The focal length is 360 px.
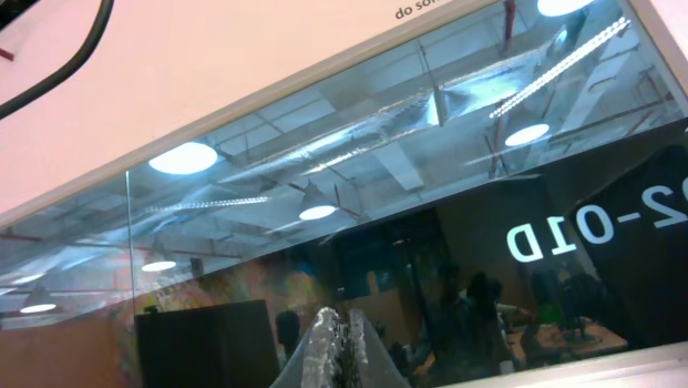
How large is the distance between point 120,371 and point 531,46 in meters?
1.508

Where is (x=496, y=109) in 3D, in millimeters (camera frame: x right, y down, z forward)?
(406, -225, 951)

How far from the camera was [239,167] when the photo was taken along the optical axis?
4.001 feet

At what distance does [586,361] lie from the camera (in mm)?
731

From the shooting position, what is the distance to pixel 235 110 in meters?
1.152

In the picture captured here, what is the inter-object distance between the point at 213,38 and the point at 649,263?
1343mm

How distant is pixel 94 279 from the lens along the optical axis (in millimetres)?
1412

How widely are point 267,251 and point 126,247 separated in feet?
2.024

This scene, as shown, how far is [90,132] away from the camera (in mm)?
1362

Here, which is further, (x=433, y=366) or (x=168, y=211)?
(x=168, y=211)

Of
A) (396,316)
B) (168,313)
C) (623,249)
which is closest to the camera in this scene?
(623,249)

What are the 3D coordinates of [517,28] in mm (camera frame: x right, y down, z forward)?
(470, -447, 962)

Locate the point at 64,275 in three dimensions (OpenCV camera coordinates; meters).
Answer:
(-1.164, 0.340, 1.485)

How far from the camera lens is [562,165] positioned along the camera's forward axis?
2.744ft

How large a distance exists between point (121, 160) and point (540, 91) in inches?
53.96

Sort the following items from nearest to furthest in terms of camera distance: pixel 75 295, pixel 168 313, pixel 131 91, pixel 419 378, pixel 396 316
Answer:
pixel 419 378, pixel 396 316, pixel 168 313, pixel 131 91, pixel 75 295

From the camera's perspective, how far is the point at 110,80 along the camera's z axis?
135.3cm

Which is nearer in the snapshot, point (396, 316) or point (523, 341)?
point (523, 341)

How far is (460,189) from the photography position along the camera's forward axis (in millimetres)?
951

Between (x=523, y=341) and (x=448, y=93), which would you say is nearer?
(x=523, y=341)

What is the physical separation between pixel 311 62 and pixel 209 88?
1.213 ft

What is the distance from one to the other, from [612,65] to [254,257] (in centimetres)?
110.7

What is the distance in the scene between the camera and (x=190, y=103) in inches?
47.30
